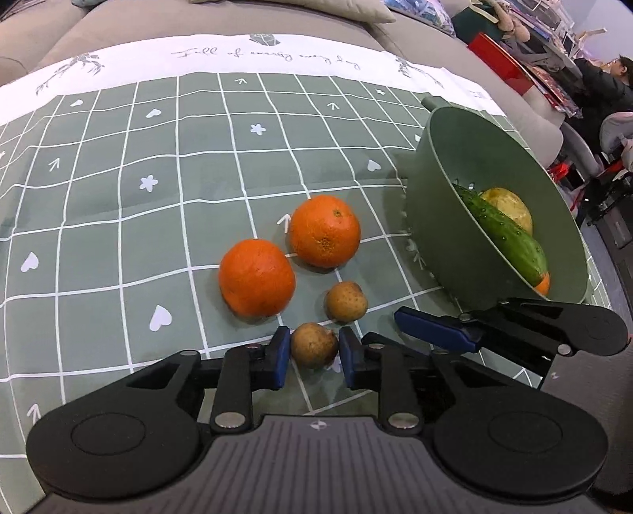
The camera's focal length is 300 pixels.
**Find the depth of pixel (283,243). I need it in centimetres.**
Around 19.6 cm.

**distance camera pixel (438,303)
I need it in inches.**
Around 8.2 in.

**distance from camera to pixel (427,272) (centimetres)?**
Around 21.7 cm.

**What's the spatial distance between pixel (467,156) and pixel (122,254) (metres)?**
Around 0.314 m.

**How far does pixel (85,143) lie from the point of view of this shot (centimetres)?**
Around 18.1 cm.

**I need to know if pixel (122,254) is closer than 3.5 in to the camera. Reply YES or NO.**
NO.

